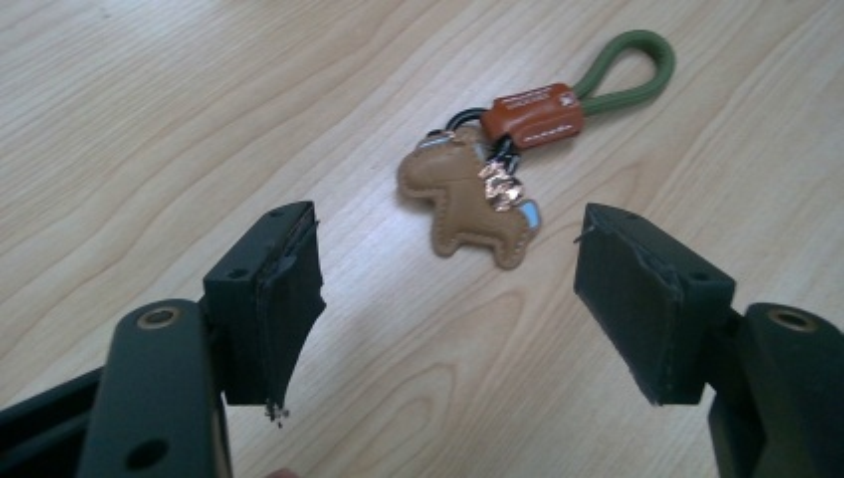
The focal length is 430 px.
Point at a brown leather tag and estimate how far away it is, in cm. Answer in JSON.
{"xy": [538, 114], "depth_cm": 17.0}
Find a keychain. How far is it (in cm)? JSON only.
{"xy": [454, 172], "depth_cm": 16.1}
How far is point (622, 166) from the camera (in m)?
0.18
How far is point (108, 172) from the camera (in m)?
0.16
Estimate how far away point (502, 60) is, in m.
0.20
